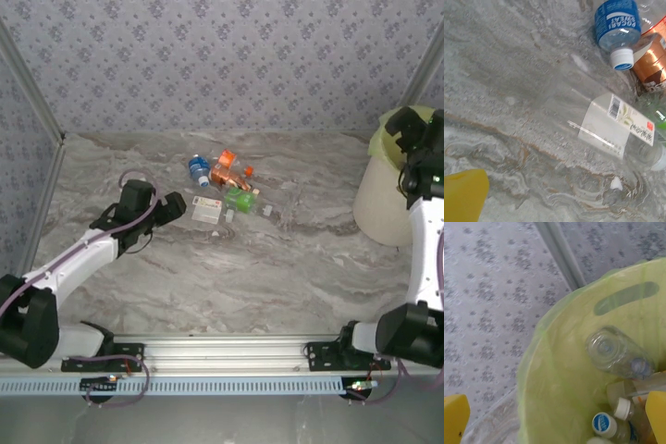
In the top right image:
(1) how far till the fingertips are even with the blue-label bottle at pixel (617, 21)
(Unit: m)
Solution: 0.197m
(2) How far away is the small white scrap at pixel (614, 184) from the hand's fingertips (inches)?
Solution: 7.0in
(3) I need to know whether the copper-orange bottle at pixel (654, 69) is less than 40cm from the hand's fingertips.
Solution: yes
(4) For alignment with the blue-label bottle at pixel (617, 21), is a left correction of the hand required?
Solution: no
